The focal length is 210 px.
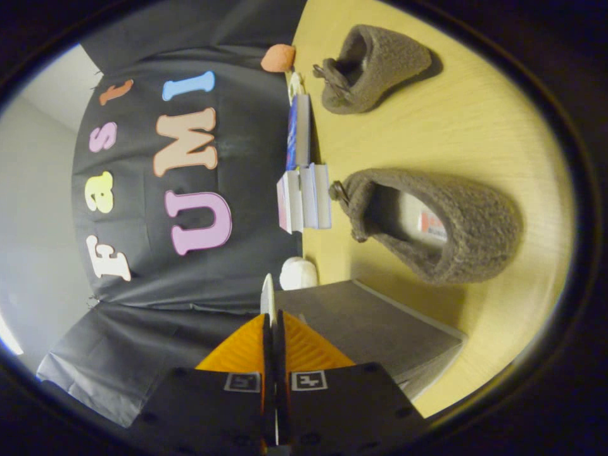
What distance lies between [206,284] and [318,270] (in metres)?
0.691

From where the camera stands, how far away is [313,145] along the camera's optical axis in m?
0.548

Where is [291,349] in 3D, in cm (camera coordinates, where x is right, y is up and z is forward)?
(-0.5, -7.4, 9.3)

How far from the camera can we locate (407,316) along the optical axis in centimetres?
18.2

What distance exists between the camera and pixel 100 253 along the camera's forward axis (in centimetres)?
78.0

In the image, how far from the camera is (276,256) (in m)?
1.005

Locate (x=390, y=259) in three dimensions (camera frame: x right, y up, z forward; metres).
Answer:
(0.114, -0.046, 0.252)

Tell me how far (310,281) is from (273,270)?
476 mm

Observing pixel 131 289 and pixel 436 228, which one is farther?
pixel 131 289

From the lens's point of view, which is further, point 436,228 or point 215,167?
point 215,167

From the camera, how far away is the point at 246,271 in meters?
0.993

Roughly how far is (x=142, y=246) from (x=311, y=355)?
3.725 ft

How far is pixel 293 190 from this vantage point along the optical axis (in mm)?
468

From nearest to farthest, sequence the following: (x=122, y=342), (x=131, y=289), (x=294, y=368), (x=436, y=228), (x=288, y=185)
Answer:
1. (x=294, y=368)
2. (x=436, y=228)
3. (x=288, y=185)
4. (x=122, y=342)
5. (x=131, y=289)

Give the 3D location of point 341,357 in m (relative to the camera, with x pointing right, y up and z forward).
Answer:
(0.022, -0.074, 0.085)

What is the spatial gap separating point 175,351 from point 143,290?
49.1 centimetres

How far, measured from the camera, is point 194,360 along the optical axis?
0.632 m

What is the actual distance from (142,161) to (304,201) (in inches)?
35.34

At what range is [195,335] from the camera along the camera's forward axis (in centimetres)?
78.6

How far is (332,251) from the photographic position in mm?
484

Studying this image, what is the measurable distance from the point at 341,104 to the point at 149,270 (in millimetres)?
1187

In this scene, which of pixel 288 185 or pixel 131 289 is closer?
pixel 288 185

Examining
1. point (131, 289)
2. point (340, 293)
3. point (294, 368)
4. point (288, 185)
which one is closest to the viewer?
point (294, 368)
